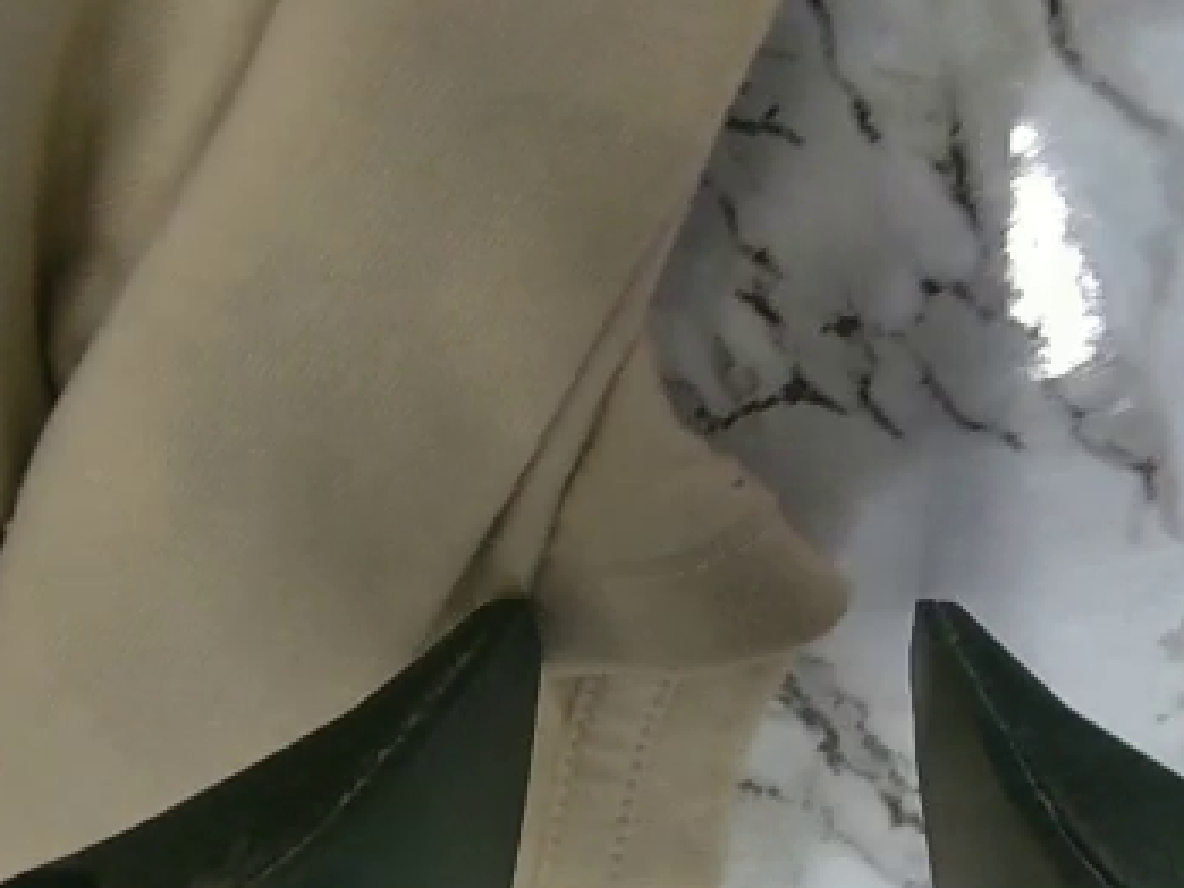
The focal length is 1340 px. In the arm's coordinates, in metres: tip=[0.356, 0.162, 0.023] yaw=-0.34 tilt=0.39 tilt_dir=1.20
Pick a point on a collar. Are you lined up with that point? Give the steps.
Collar: at (668, 753)
Spot straight below the gripper: (720, 632)
Error right in the image ≈ -0.007 m
Error up in the image ≈ -0.023 m
Image right, in the arm's axes = (cos(yaw), sin(yaw)) = (cos(-0.34), sin(-0.34)) = (0.943, -0.333)
Image up, in the arm's axes = (-sin(yaw), cos(yaw)) = (0.333, 0.943)
Move = error right × image right + error up × image up = -0.007 × (0.943, -0.333) + (-0.023) × (0.333, 0.943) = (-0.014, -0.019) m
Target = tip + move = (0.356, 0.162) + (-0.014, -0.019) = (0.342, 0.143) m
Distance to move = √((-0.014)² + (-0.019)²) = 0.024 m
Lined up (within 0.02 m)? 0.024 ≥ 0.02, so no
